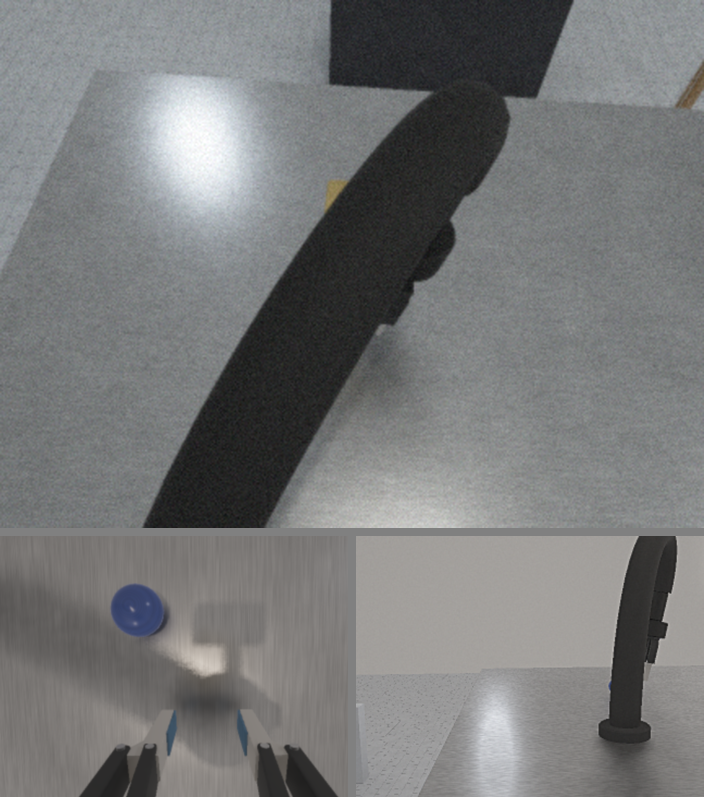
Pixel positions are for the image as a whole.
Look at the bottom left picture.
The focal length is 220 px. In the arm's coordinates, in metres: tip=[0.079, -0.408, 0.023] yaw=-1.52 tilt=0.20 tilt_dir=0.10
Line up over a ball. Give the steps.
Ball: pixel (136, 610)
Going straight down, the gripper lands at: (206, 710)
Offset right in the image ≈ -0.048 m
Offset up in the image ≈ 0.081 m
Image right, in the arm's axes = (cos(yaw), sin(yaw)) = (cos(-1.52), sin(-1.52)) = (0.051, -0.999)
Image up, in the arm's axes = (-sin(yaw), cos(yaw)) = (0.999, 0.051)
Move = offset right · image right + offset up · image up = -0.048 · (0.051, -0.999) + 0.081 · (0.999, 0.051) = (0.078, 0.052) m
Goal = tip + move = (0.079, -0.408) + (0.078, 0.052) = (0.157, -0.356) m
Distance to move = √(0.078² + 0.052²) = 0.094 m
Lined up before moving (within 0.02 m)? 0.094 ≥ 0.02, so no
